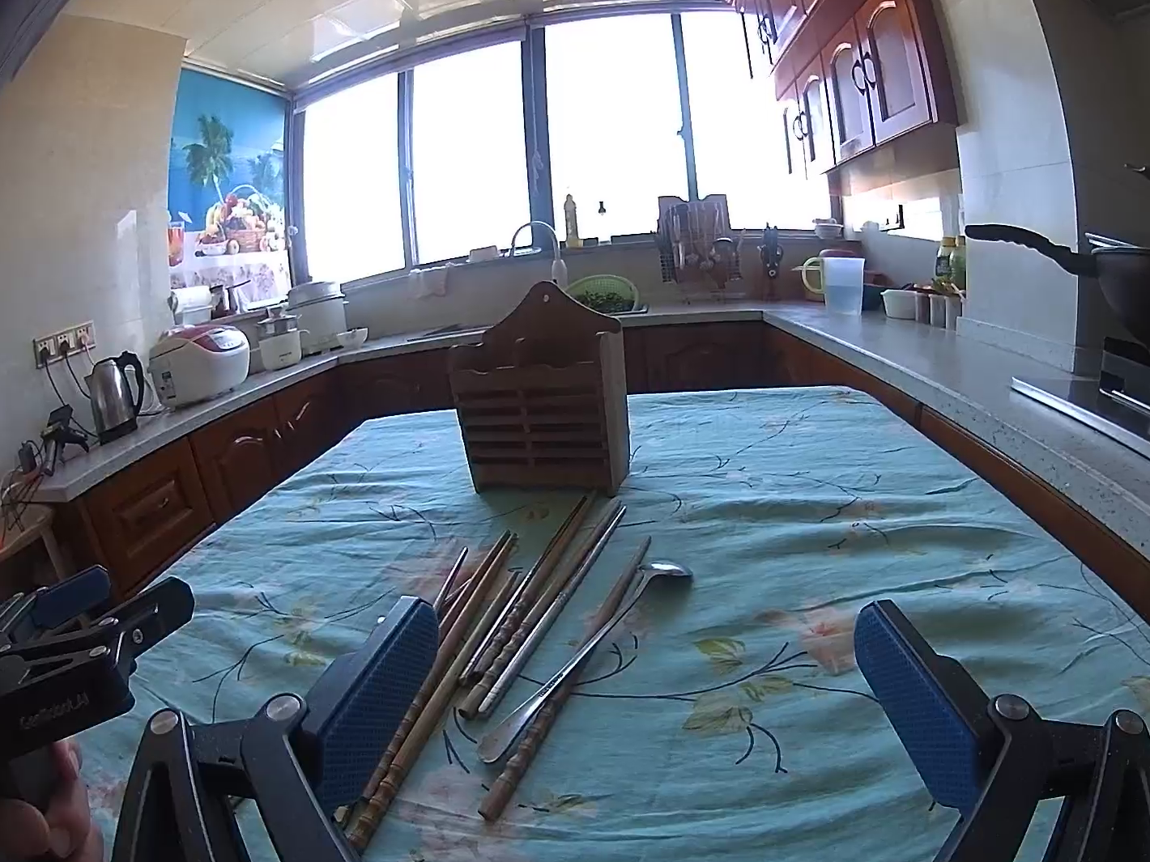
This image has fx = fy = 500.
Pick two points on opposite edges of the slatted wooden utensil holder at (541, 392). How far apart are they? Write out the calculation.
Physical size ≈ 18.0 cm
Opposite edges: (539, 282), (539, 486)
Size in the image = 486 - 282 = 204 px
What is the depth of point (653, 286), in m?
1.747
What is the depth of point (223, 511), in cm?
88.1
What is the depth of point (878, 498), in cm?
34.9
